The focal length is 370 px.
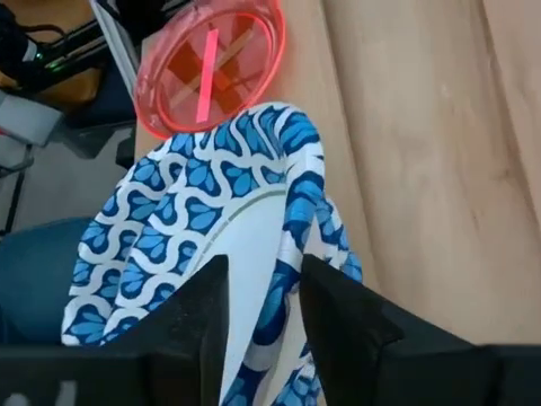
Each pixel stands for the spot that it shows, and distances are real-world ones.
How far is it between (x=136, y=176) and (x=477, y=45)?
25.8 cm

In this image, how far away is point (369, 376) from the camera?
67mm

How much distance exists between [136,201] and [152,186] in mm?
15

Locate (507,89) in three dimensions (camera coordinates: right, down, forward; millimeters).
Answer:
(157, -76, 260)

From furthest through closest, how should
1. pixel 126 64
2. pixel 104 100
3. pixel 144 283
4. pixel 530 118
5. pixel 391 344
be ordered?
pixel 104 100 > pixel 126 64 > pixel 530 118 > pixel 144 283 > pixel 391 344

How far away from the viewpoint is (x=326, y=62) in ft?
0.916

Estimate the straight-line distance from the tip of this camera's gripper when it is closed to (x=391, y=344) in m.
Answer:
0.053

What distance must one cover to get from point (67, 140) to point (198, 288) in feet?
3.353

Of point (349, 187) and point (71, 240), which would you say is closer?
point (349, 187)

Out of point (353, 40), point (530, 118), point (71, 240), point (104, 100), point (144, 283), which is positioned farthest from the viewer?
point (104, 100)

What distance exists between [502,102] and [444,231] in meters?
0.096

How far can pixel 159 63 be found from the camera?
346mm

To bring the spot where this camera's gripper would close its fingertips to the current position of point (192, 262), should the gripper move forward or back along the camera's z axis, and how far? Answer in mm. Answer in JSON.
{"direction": "forward", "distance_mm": 118}

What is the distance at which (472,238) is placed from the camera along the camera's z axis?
0.793 ft

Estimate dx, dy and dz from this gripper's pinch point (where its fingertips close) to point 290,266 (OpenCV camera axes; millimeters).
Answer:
(7, 0, 2)

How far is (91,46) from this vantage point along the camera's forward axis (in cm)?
56.3

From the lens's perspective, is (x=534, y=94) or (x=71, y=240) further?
(x=71, y=240)

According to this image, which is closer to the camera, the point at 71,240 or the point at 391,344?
the point at 391,344

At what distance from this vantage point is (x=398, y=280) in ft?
0.825

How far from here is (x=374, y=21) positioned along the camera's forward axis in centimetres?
32.0

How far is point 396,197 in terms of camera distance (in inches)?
10.57

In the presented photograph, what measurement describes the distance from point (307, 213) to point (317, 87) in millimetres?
180

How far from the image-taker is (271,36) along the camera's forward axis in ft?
0.979

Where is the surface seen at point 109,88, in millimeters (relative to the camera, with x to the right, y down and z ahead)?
(-418, -298, 911)

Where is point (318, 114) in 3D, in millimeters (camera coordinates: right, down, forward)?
(33, -64, 268)

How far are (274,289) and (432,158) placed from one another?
0.200 meters

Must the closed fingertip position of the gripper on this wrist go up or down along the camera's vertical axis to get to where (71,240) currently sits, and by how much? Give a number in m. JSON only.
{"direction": "down", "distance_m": 0.037}
